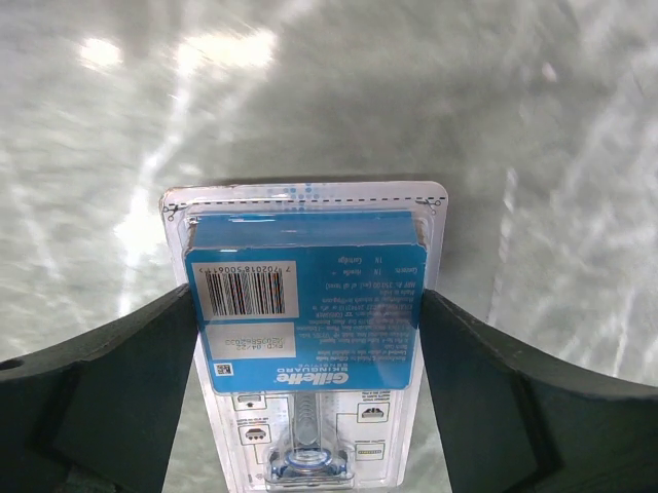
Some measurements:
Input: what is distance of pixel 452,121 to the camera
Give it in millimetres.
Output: Close to 174 mm.
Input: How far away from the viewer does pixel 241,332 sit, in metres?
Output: I'd estimate 0.146 m.
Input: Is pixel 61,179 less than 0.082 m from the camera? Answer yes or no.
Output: No.
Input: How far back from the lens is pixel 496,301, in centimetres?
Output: Roughly 20.8 cm from the viewpoint.
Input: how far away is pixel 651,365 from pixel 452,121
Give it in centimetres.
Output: I'd say 19.1 cm.
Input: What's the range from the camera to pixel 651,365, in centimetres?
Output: The camera is 23.2 cm from pixel 651,365.
